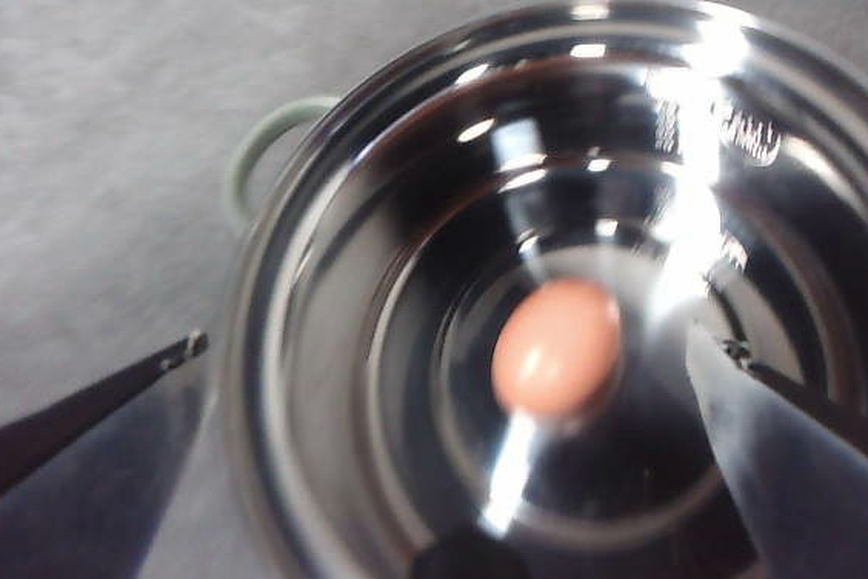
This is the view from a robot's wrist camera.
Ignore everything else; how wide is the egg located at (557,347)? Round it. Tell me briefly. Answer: From the image, the width of the egg located at (557,347) is estimated at 0.05 m.
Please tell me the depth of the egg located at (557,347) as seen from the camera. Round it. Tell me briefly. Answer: The z-distance from the camera to the egg located at (557,347) is 0.26 m.
